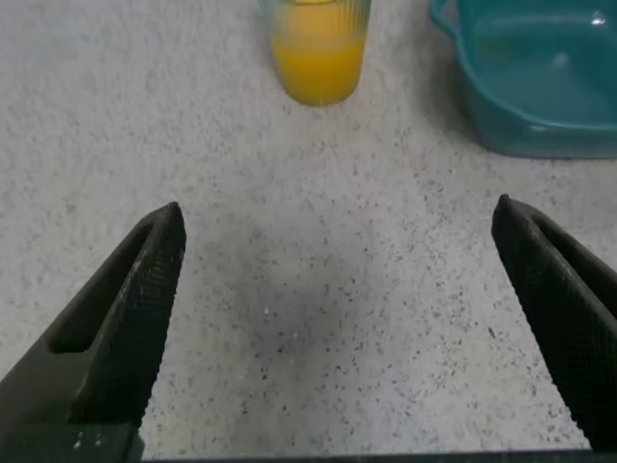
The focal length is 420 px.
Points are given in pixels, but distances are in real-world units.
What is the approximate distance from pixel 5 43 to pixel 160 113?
0.206 meters

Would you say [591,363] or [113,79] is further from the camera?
[113,79]

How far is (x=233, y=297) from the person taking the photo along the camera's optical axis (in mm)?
301

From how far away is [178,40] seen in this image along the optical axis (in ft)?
1.347

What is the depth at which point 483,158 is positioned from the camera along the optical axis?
336 millimetres

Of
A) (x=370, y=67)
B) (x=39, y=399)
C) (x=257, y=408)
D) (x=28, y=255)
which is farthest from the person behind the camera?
(x=370, y=67)

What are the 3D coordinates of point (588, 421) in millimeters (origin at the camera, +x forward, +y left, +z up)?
(87, -59, -40)

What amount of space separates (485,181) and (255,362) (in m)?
0.222

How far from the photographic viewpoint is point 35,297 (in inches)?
12.19

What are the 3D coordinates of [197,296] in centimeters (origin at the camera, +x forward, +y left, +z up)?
(30.3, 8.1, -4.7)

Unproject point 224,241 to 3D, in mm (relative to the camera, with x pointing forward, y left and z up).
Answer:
(319, 65, -7)

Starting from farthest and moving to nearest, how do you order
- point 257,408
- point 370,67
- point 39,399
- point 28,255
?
point 370,67
point 28,255
point 257,408
point 39,399

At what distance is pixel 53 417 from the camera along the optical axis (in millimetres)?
66

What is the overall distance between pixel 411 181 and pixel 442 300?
0.317ft

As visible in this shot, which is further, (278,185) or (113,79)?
(113,79)

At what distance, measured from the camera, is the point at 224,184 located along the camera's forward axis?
34.0 cm

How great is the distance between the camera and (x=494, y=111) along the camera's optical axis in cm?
26.8

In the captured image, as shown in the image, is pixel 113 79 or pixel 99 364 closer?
pixel 99 364

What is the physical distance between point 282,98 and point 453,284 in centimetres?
21.7

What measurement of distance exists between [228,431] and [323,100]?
266 mm

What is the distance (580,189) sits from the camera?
0.319m

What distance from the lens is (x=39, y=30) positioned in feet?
1.406

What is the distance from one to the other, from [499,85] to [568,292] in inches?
12.72
